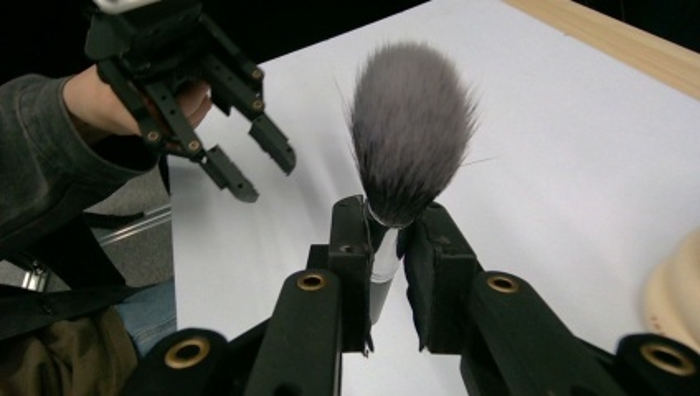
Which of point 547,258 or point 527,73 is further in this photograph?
point 527,73

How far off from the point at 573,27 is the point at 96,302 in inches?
27.42

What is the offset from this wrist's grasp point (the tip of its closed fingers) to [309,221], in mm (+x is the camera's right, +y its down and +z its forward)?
(-46, 16, 218)

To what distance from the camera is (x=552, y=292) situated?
0.807 ft

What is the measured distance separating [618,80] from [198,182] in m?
0.46

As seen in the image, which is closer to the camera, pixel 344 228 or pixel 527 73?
pixel 344 228

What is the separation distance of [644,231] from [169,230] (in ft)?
4.34

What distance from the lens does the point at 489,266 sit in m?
0.27

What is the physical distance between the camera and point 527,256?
0.875ft

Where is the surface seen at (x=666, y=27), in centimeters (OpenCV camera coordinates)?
(97.7, -52.8, 110.4)

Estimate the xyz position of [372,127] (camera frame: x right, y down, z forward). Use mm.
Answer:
(4, -13, 68)

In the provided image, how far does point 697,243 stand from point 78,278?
65.4 cm

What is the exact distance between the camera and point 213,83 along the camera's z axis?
242 mm

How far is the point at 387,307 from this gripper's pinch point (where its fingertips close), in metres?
0.17

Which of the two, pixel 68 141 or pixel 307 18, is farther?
pixel 307 18

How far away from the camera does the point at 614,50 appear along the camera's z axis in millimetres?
430

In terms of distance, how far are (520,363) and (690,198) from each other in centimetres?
32.1

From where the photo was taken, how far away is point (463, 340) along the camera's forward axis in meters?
0.08

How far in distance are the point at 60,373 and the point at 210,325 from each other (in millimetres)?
188

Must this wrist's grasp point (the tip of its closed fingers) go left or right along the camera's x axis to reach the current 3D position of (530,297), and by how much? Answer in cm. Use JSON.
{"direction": "right", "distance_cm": 2.3}

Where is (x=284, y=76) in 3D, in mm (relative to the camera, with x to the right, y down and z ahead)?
(-90, -168, 496)

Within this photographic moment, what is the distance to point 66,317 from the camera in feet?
1.25

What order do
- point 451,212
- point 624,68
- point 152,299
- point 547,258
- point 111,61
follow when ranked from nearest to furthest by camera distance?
point 111,61 → point 547,258 → point 451,212 → point 624,68 → point 152,299

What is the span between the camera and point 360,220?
0.09m

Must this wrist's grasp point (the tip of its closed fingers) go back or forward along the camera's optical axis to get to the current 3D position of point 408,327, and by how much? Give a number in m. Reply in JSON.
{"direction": "forward", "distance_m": 0.140}

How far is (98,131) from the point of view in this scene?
0.29 m

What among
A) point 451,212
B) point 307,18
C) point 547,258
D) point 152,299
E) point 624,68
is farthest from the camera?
point 307,18
